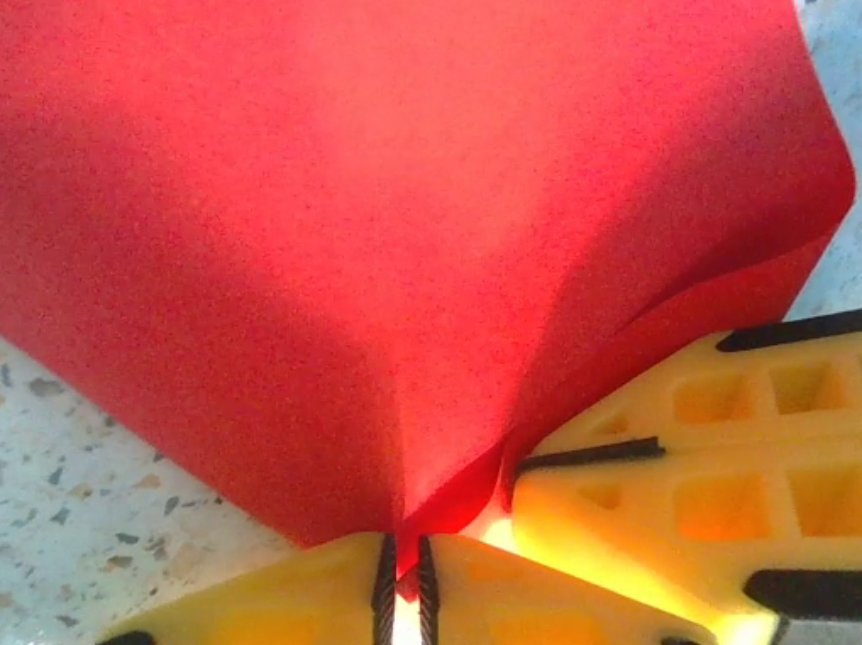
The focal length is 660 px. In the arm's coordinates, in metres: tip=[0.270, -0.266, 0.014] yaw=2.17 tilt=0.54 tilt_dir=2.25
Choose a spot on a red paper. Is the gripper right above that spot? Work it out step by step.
Red paper: at (342, 195)
Spot straight below the gripper: (399, 555)
Gap right in the picture ≈ -0.006 m
Gap up in the picture ≈ 0.054 m
Picture right, in the arm's axes = (cos(yaw), sin(yaw)) = (cos(2.17), sin(2.17)) = (-0.564, 0.826)
Picture up, in the arm's axes = (-sin(yaw), cos(yaw)) = (-0.826, -0.564)
Move = gap right × picture right + gap up × picture up = -0.006 × (-0.564, 0.826) + 0.054 × (-0.826, -0.564) = (-0.041, -0.035) m
Goal = tip + move = (0.270, -0.266) + (-0.041, -0.035) = (0.229, -0.301) m
Length of the move = √((-0.041)² + (-0.035)²) = 0.054 m
Lined up (within 0.02 m)? 0.054 ≥ 0.02, so no
